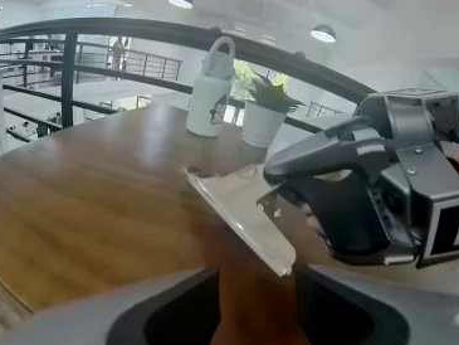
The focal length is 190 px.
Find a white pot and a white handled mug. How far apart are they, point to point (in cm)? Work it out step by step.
White pot: at (267, 107), depth ≈ 40.8 cm
White handled mug: at (211, 102), depth ≈ 38.0 cm
Difference in the image plane ≈ 11.7 cm
Depth difference = 40.8 - 38.0 = 2.8 cm
Straight-line distance = √(difference in the image plane² + depth difference²) = √(11.7² + 2.8²) = 12.0 cm
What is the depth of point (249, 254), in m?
0.171
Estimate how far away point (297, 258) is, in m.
0.188
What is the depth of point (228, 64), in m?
0.365
